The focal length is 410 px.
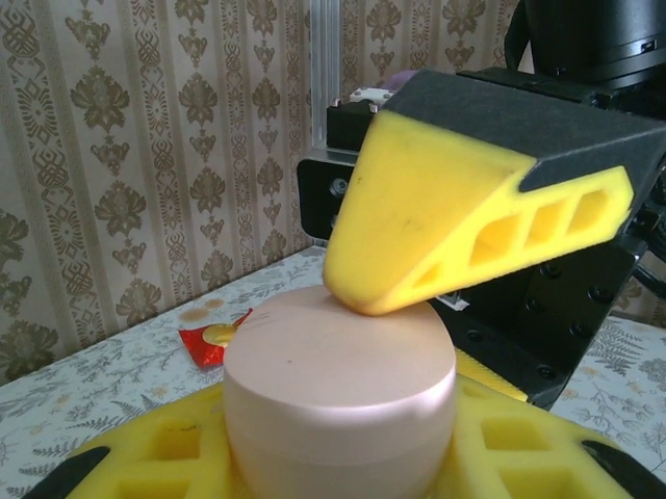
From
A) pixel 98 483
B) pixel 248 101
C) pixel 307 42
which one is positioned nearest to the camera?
pixel 98 483

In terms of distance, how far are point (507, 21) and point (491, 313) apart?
61.2cm

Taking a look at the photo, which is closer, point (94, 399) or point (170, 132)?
point (94, 399)

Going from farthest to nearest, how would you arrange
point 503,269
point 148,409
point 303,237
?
point 303,237 → point 148,409 → point 503,269

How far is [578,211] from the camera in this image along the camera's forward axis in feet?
0.271

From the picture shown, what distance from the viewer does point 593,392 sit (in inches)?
16.87

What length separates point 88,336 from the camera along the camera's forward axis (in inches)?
20.52

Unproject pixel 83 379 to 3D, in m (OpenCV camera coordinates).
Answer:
(-0.281, 0.144, 0.445)

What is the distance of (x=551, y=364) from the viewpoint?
0.140 meters

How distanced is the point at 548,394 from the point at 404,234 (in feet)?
0.323

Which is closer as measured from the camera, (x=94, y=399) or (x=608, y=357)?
(x=94, y=399)

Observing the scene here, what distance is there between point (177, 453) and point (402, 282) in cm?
4.8

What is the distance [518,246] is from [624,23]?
0.415 feet

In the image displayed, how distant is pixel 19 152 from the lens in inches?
16.72

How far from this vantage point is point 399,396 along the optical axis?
0.178 feet

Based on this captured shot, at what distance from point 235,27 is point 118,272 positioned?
405 mm

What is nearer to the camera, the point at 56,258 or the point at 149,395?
the point at 149,395

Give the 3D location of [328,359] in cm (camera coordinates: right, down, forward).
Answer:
(-0.1, 1.7, 6.2)

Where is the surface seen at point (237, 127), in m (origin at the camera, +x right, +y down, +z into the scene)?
(-0.161, -0.201, 0.661)

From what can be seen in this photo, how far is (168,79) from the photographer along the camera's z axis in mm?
546

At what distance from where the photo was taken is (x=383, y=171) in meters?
0.077

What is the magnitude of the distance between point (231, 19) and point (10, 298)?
1.574ft

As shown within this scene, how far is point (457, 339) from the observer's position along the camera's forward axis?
0.483 feet
